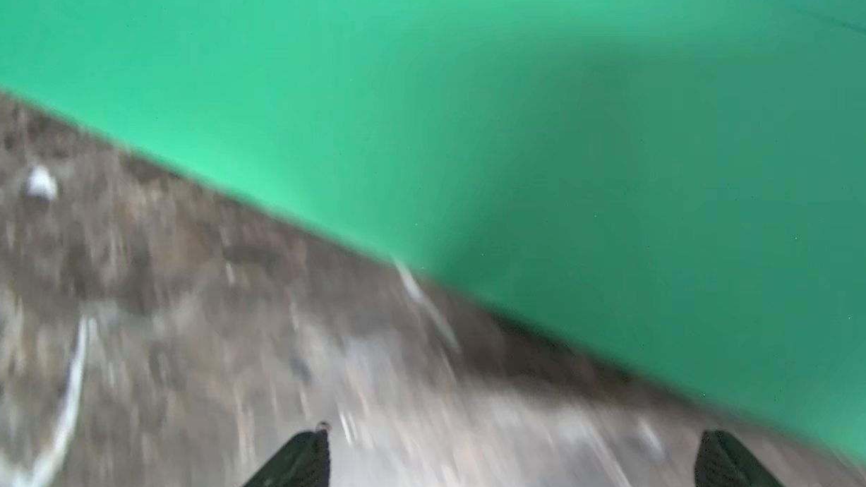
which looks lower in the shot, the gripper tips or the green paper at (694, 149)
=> the gripper tips
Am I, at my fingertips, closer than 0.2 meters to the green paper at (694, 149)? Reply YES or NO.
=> YES
